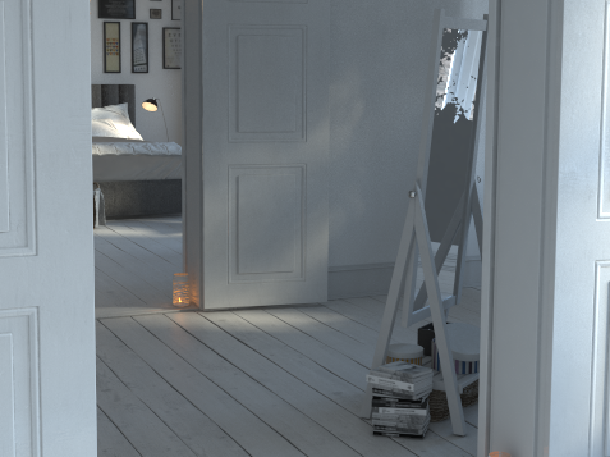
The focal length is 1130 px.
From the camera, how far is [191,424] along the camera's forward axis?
4.14 metres

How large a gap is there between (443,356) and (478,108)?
3.23 ft

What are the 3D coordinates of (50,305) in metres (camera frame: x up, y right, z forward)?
(-0.17, -0.56, 2.54)

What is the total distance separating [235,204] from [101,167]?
3463 millimetres

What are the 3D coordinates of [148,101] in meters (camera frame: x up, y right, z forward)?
(1.20, -1.48, 10.81)

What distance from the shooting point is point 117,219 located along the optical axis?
931 centimetres

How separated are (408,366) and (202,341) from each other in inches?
62.0

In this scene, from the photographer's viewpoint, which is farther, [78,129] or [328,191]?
[328,191]

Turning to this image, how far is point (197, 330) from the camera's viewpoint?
5.55 meters

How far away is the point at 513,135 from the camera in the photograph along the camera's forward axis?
3246mm

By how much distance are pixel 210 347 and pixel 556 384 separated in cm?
238

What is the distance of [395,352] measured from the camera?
4165 millimetres

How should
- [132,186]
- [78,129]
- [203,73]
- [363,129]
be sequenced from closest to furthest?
[78,129] < [203,73] < [363,129] < [132,186]

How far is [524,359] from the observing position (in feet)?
10.7

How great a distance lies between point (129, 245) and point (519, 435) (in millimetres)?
5138

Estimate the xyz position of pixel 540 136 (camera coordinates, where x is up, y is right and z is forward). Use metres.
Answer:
(0.26, 0.65, 3.12)

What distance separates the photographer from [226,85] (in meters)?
5.80

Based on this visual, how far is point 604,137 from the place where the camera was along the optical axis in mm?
3079

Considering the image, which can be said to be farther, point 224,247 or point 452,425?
point 224,247

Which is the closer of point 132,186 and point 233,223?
point 233,223

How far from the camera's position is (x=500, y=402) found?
3.39 metres

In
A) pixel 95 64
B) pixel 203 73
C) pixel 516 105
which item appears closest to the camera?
pixel 516 105

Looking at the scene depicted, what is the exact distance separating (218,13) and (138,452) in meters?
2.63
